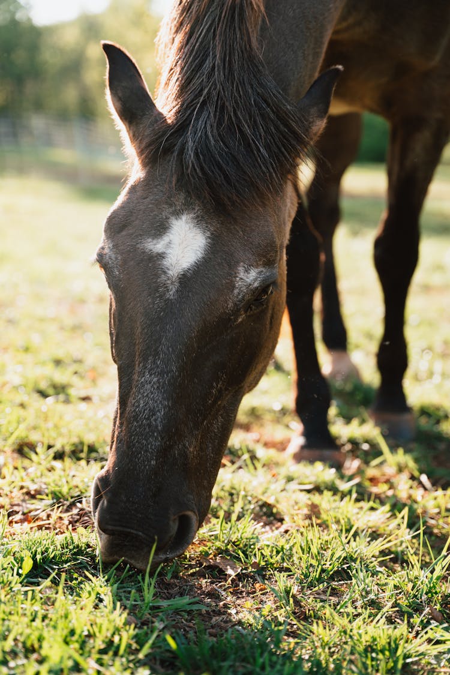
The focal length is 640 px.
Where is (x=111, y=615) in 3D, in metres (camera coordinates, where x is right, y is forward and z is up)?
(-0.33, 1.90, -0.82)

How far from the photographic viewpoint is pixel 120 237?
2.34m

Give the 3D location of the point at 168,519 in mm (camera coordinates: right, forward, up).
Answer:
(-178, 2049, -578)

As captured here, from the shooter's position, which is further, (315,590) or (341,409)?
(341,409)

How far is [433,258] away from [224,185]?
371 inches

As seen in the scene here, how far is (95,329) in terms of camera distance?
6359 millimetres

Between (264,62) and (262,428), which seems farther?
(262,428)

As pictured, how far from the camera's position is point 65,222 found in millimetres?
13812

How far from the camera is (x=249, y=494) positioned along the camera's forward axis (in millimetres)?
3125

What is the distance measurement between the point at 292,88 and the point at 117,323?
1.45m

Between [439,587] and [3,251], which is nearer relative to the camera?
[439,587]

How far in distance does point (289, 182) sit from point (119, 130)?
83 centimetres

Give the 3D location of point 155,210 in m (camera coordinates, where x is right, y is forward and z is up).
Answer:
(-0.25, 2.32, 0.46)

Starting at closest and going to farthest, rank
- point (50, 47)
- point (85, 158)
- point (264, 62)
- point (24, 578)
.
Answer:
point (24, 578), point (264, 62), point (85, 158), point (50, 47)

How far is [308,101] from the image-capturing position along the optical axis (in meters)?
2.74

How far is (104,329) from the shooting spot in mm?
6379

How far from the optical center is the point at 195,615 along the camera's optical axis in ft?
7.01

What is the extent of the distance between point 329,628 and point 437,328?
5.42 meters

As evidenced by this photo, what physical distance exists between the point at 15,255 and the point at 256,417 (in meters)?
5.98

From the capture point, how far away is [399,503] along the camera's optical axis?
3410mm

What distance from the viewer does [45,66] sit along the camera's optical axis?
157 ft

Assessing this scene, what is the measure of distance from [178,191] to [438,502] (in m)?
2.19

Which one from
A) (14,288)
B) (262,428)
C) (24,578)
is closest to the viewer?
(24,578)
